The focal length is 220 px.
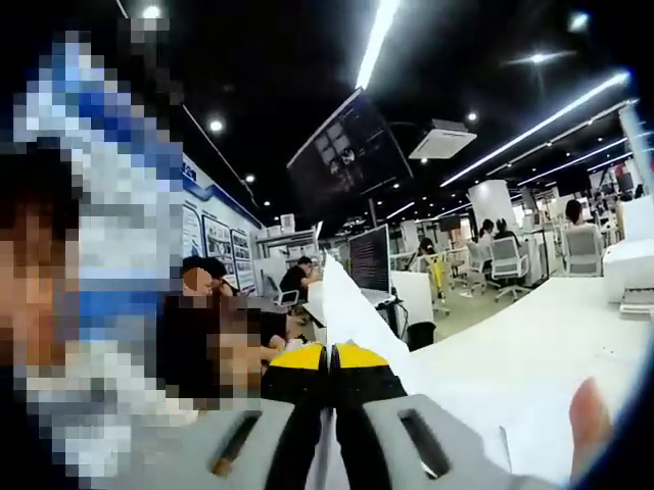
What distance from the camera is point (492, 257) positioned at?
2.45 m

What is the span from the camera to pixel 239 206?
4.09 meters

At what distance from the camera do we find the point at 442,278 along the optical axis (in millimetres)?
2403

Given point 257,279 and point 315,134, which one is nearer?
point 315,134

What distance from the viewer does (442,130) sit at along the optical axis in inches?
91.79

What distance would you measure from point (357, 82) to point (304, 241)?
3.73 m

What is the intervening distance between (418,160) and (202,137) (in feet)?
12.50

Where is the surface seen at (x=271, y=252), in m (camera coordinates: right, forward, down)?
(-1.289, 4.784, 0.108)

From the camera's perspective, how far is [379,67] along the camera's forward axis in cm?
159.3

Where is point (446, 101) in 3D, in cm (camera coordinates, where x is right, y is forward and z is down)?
(158.2, 204.7, -196.4)

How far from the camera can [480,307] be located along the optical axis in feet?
7.59

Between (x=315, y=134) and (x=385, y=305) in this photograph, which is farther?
(x=315, y=134)

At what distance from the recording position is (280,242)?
4.83m

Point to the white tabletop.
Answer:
(532, 357)

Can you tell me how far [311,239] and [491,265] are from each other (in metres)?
3.72

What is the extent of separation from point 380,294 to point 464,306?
2.72 meters

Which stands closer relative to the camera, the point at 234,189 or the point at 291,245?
the point at 234,189

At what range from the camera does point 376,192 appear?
715 millimetres
